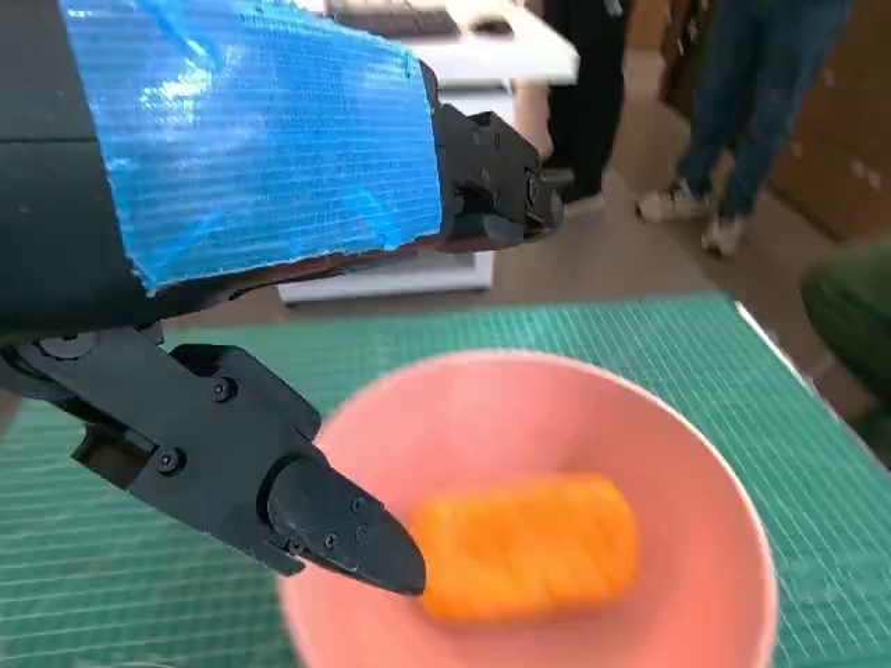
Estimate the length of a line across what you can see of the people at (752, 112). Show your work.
Physical size ≈ 33.2 cm
Opposite edges: (699, 87), (790, 130)
Apparent size = √((790 − 699)² + (130 − 87)²) = 101 px
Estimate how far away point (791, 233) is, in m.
2.039
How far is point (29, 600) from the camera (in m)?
0.285
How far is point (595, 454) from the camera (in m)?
0.293
